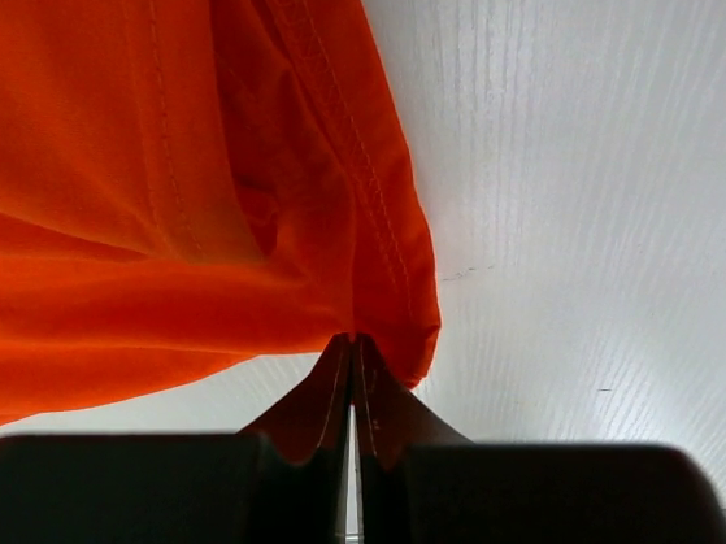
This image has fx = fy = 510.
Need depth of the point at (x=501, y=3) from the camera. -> approx. 4.2 inches
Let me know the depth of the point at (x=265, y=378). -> approx. 8.2 inches
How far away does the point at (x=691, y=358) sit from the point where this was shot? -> approx. 8.1 inches
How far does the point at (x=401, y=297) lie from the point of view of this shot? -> approx. 6.0 inches
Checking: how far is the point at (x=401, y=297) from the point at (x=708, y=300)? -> approx. 4.4 inches
